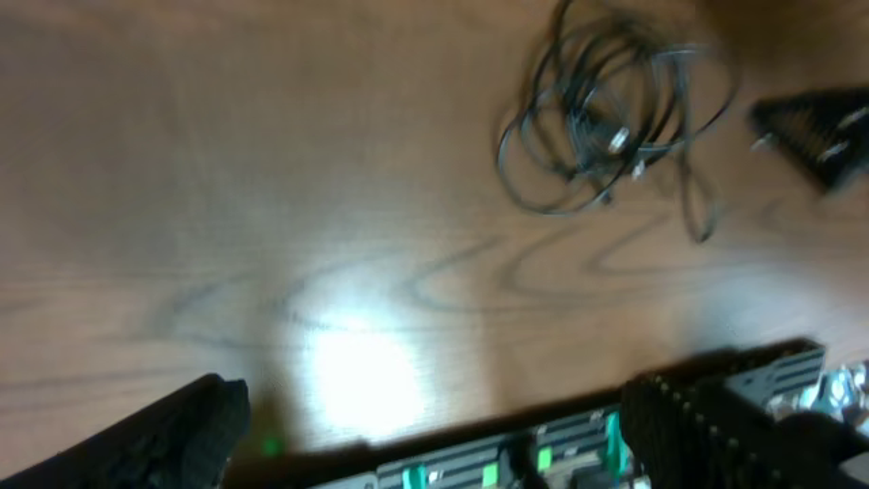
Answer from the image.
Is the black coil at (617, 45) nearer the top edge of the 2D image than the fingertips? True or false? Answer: true
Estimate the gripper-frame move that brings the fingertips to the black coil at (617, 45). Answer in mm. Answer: 161 mm to the right, 60 mm up, 364 mm forward
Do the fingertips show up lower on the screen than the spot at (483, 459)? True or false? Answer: false
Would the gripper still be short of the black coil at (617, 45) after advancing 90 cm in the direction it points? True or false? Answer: false
